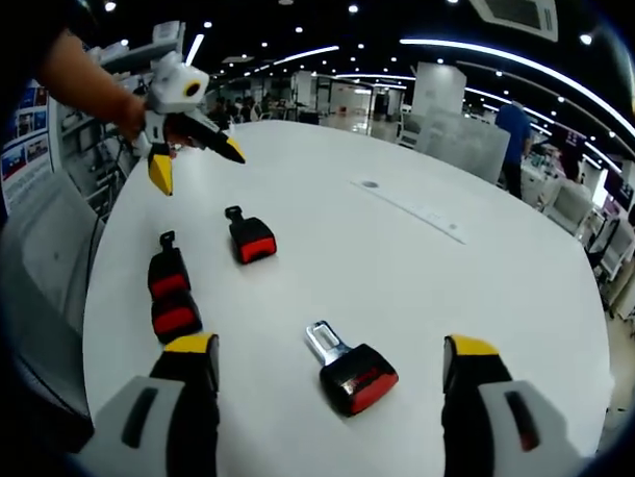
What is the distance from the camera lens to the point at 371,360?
14.4 cm

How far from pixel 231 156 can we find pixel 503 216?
0.651 meters

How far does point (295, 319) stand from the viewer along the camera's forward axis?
206mm

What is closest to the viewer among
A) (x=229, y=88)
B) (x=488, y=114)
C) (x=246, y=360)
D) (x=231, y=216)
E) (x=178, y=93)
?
(x=246, y=360)

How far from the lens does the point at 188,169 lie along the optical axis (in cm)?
58.8

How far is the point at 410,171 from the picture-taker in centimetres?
62.9

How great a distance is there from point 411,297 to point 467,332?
0.271 feet

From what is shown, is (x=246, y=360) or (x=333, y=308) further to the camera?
(x=333, y=308)

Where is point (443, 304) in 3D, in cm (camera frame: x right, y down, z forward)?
(15.0, 7.8, 22.2)

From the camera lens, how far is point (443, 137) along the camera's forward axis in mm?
838

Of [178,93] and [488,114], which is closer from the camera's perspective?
[178,93]

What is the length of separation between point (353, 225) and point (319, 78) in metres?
6.729

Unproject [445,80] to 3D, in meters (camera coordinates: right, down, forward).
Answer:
(2.922, -3.690, 3.466)

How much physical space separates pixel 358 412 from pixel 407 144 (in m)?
3.034

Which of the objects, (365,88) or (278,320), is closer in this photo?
(278,320)

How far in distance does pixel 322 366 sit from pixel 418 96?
5.801 metres

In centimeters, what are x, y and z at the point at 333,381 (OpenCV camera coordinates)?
(1.1, 10.1, 13.2)

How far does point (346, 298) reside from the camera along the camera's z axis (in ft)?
0.756

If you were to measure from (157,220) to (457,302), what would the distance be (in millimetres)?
509

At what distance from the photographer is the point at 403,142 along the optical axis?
262.8 centimetres

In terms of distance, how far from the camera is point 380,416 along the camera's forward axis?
0.419 ft

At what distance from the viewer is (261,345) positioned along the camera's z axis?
0.592 ft

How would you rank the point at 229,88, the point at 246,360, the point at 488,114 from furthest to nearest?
the point at 229,88 > the point at 488,114 > the point at 246,360
